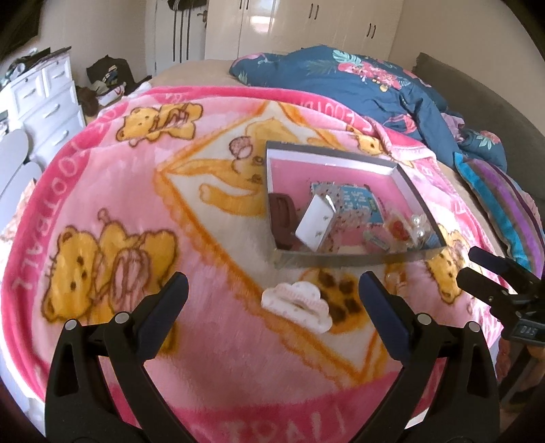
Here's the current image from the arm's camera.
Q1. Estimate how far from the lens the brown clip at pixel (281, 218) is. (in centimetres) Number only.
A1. 26.2

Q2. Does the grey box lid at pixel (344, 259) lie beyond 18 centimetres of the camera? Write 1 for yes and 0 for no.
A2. 1

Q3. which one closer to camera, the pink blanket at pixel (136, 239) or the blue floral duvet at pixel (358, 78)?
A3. pink blanket

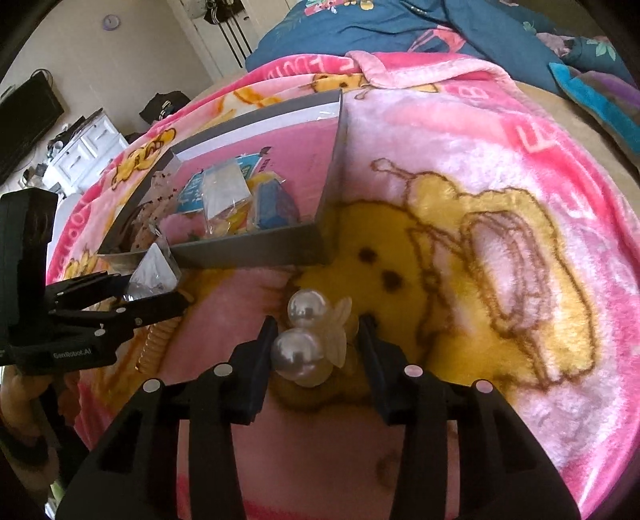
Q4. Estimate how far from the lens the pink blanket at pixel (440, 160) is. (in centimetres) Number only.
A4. 17.7

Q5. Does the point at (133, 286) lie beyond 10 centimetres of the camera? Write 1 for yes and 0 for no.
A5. 1

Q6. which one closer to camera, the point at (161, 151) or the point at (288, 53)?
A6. point at (288, 53)

